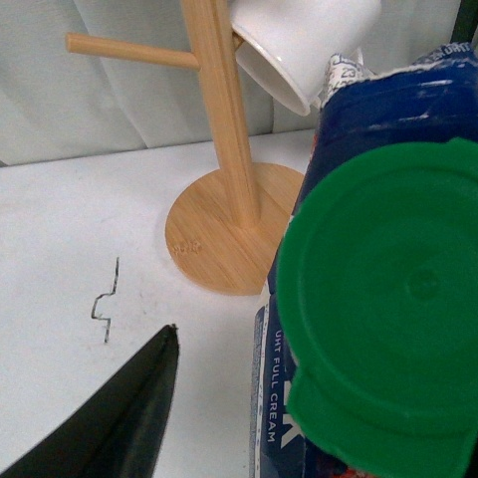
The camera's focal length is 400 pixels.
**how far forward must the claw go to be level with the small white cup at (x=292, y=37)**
13.5 cm

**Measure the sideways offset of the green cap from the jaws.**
right: 1.5 cm

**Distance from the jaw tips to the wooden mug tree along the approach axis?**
19.1 cm

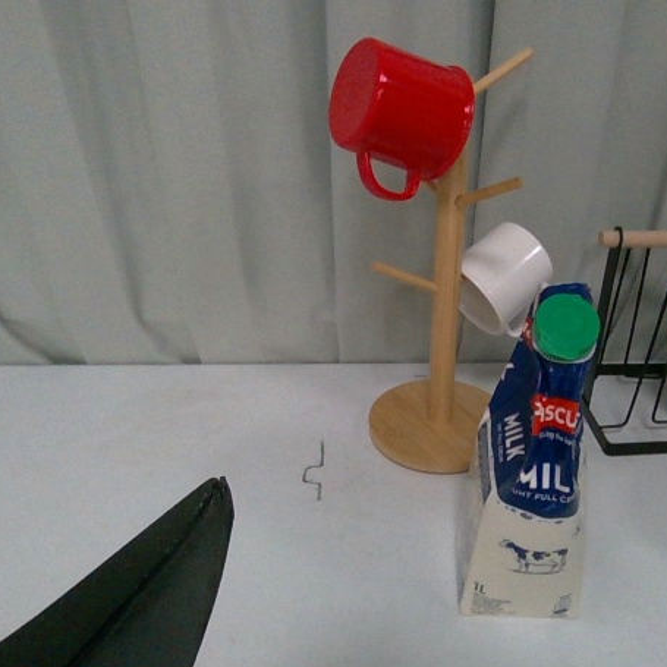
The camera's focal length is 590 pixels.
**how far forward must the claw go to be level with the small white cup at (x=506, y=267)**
34.8 cm

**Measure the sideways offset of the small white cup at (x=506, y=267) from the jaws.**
right: 6.8 cm

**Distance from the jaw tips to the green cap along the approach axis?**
16.0 cm

